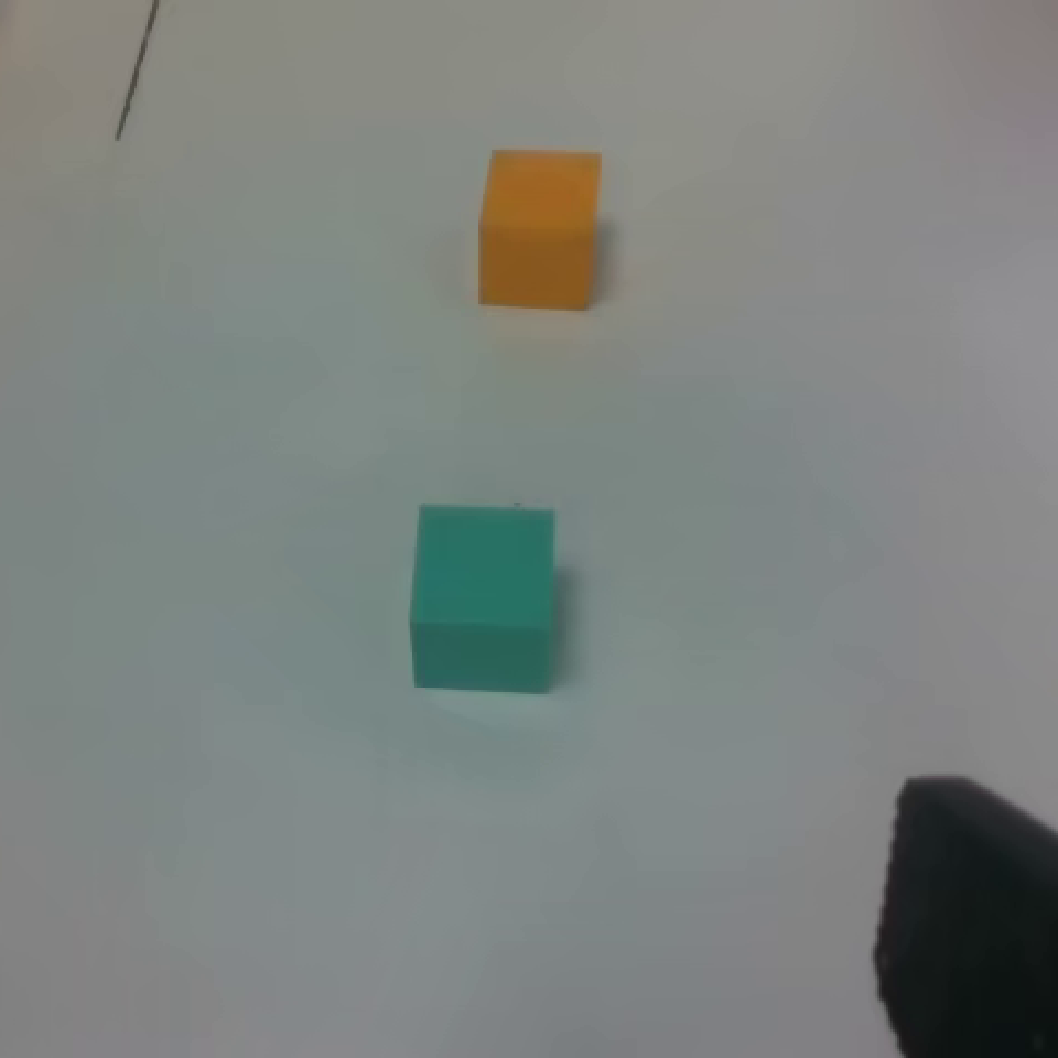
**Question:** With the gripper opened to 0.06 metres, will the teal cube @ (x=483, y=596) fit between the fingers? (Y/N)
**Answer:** Y.

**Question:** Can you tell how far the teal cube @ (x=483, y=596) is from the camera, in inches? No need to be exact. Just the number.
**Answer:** 15

